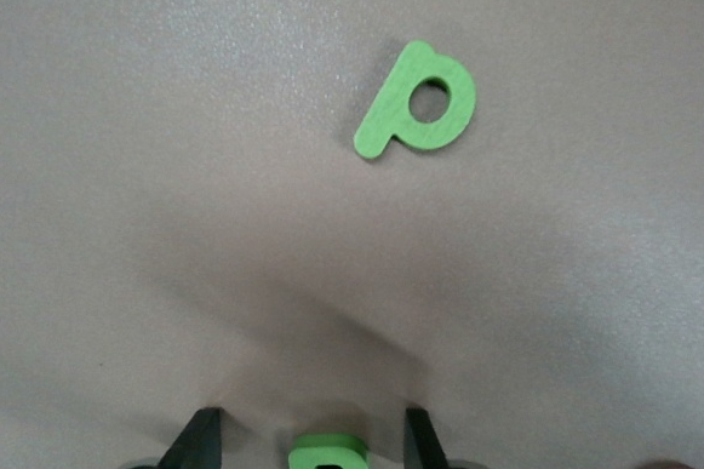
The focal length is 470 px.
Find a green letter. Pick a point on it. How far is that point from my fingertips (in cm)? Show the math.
Where the fingertips would meet: pixel (310, 449), depth ≈ 16.4 cm
Green letter: pixel (388, 120), depth ≈ 12.5 cm
Forward = object depth - fingertip depth = 12.5 - 16.4 = -3.9 cm
Right of the fingertips ≈ 2.3 cm
Down from the fingertips ≈ -10.2 cm
Distance = √(forward² + right² + down²) = √((-3.9)² + 2.3² + (-10.2)²) = 11.2 cm
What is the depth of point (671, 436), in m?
0.15
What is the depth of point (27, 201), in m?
0.14
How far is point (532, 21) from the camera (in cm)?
12.4
